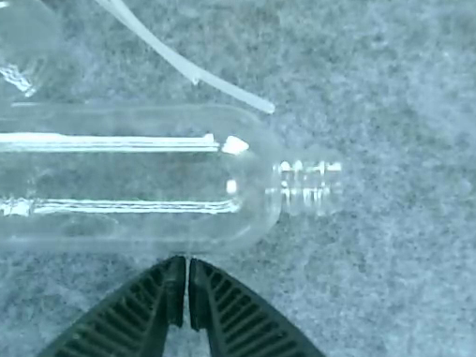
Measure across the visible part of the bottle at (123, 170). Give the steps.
True size ~ 4.8 cm
Edges: (123, 108), (123, 251)
Size in the image = 251 - 108 = 143 px
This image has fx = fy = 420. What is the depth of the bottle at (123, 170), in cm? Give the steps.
Depth = focal length * true size / size in the image = 420 * 4.8 / 143 = 14.1 cm
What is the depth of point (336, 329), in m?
0.130
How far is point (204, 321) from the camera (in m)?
0.112
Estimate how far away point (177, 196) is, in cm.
13.6
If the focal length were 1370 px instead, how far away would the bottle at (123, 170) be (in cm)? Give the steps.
Depth = focal length * true size / size in the image = 1370 * 4.8 / 143 = 46.0 cm
